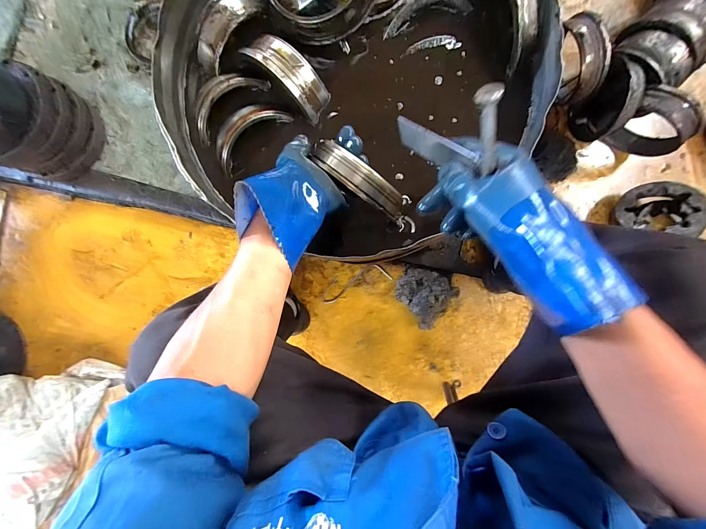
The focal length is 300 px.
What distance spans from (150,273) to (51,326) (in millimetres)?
335

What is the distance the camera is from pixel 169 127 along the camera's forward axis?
45.0 cm

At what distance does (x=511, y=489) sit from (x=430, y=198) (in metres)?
0.27

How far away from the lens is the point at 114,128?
2.707 feet

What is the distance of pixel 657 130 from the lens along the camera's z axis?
29.74 inches

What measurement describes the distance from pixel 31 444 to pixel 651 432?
114.5 cm

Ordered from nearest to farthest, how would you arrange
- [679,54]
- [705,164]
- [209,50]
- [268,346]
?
[268,346]
[209,50]
[679,54]
[705,164]

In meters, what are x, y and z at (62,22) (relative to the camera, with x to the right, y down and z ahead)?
(-0.792, -0.660, 0.809)

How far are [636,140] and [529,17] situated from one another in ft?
2.07

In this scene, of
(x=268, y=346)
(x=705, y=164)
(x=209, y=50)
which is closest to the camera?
(x=268, y=346)

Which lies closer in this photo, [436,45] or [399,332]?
[436,45]

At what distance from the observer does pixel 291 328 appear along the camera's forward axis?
0.67 m

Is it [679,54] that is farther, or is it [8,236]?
[8,236]

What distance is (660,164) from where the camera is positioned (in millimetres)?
823

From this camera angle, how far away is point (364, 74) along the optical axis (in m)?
0.49

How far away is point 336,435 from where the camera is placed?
15.62 inches

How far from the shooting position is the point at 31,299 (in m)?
0.88

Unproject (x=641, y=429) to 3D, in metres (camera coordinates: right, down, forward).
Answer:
(0.233, 0.133, 0.239)

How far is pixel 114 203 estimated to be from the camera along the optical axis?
85.5 centimetres

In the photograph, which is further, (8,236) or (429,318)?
(8,236)

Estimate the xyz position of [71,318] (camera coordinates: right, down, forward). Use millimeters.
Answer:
(-811, 156, 854)

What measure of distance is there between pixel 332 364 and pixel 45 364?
0.84 m

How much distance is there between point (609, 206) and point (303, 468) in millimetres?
976
